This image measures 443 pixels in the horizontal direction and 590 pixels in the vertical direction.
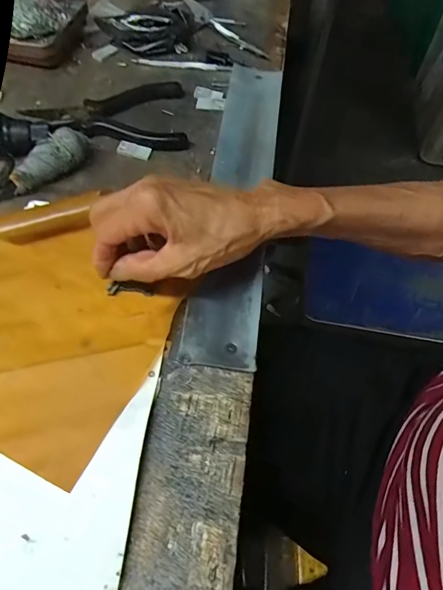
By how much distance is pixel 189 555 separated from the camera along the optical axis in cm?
22.6

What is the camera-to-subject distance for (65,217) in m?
0.329

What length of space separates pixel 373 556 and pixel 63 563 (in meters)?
0.192

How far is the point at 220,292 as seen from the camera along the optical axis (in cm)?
30.5

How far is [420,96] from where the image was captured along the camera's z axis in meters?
1.423

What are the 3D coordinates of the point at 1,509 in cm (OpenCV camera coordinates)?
(-11.7, 11.4, 22.8)

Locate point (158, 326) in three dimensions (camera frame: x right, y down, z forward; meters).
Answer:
(-0.042, 0.021, 0.288)

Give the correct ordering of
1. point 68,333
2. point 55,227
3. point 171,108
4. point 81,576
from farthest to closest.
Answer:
point 171,108
point 55,227
point 68,333
point 81,576

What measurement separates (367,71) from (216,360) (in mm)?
1501

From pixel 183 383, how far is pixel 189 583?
0.107 meters

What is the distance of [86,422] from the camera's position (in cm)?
25.4

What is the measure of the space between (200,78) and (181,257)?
11.40 inches

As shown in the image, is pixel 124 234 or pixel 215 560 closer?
pixel 215 560

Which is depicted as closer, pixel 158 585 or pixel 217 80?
pixel 158 585

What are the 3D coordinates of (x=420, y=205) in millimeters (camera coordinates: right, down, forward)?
(135, -61, 291)

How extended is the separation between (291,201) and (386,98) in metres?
1.464

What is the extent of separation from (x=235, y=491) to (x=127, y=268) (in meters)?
0.148

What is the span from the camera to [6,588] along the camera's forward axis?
0.697 ft

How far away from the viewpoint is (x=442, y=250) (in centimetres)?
31.9

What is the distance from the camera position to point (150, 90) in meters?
0.432

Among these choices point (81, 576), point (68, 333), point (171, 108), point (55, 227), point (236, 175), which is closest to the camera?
point (81, 576)

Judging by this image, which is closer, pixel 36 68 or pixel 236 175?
pixel 236 175

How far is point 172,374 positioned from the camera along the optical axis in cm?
27.7
